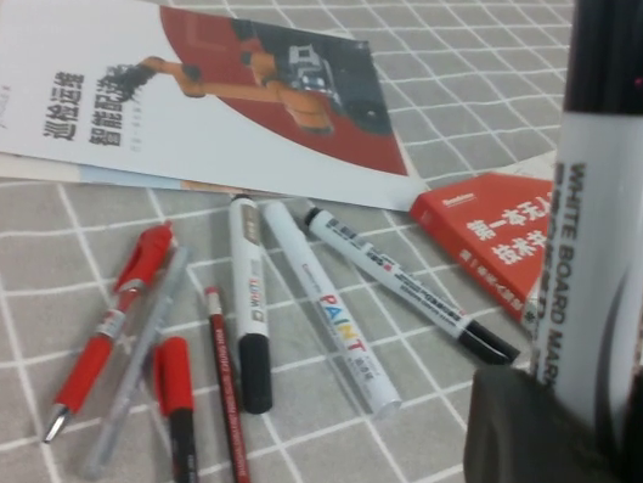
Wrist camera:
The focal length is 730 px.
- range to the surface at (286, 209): 43.7 cm.
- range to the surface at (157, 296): 36.8 cm.
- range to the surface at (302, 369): 36.8 cm.
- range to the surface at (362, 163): 51.1 cm.
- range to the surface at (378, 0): 71.9 cm.
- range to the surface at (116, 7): 57.2 cm.
